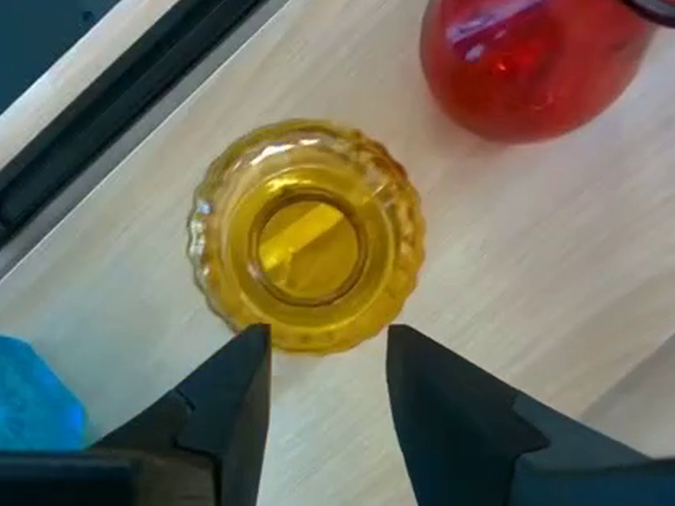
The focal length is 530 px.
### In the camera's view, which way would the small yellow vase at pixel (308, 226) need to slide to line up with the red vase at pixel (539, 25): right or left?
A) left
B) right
B

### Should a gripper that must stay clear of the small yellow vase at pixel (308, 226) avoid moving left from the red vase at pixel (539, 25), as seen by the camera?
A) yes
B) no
A

